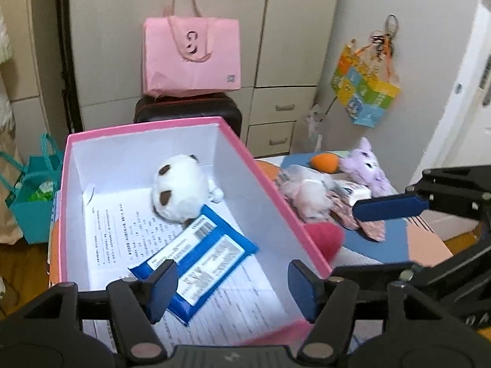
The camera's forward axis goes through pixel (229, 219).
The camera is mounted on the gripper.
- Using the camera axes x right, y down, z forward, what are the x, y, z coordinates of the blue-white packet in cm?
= (-2.4, 5.8, 32.2)
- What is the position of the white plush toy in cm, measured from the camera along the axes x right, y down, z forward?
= (-5.7, -0.9, 34.6)
